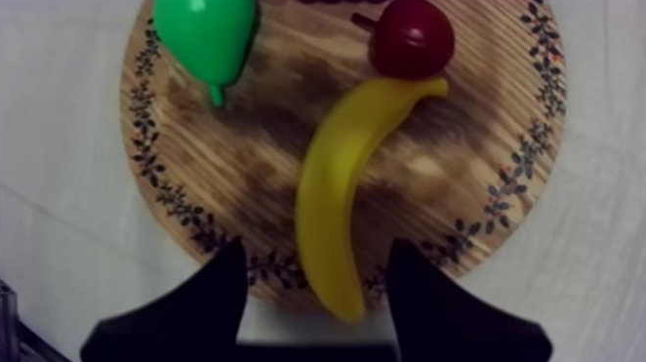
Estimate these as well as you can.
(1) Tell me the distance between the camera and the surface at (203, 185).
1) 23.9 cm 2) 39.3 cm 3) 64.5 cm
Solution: 1
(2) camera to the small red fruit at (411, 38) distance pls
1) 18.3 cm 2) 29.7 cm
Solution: 1
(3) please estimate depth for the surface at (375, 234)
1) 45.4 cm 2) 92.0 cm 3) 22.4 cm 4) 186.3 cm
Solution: 3
